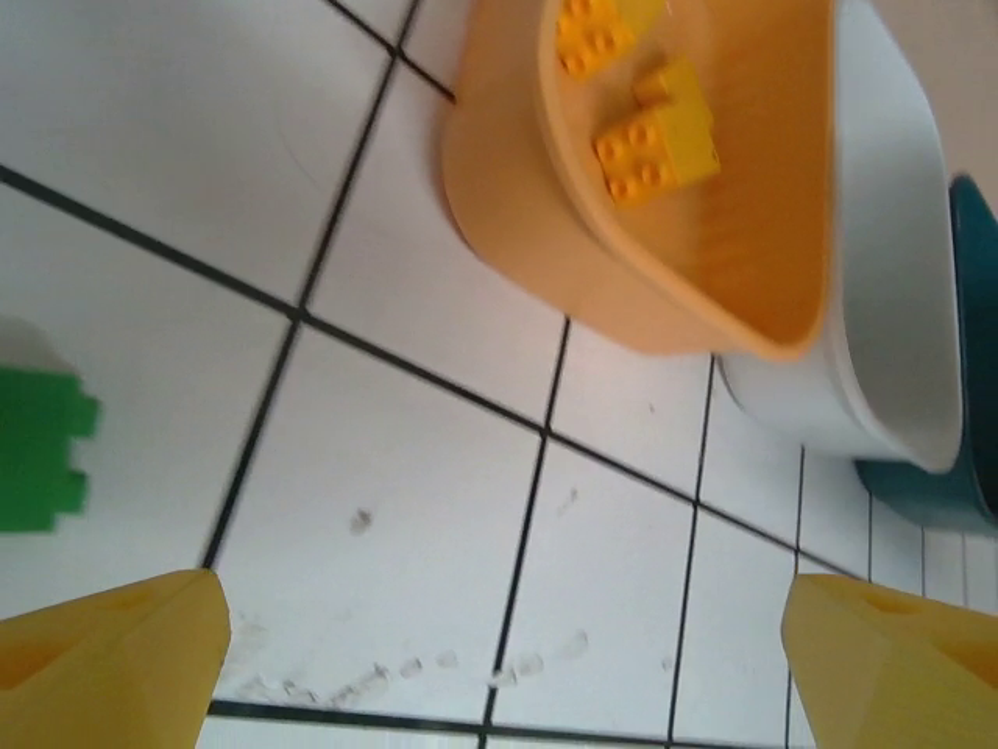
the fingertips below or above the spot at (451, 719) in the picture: Above.
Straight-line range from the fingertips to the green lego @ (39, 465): 9.6 cm.
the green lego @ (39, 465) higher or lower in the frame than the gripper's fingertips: Higher.
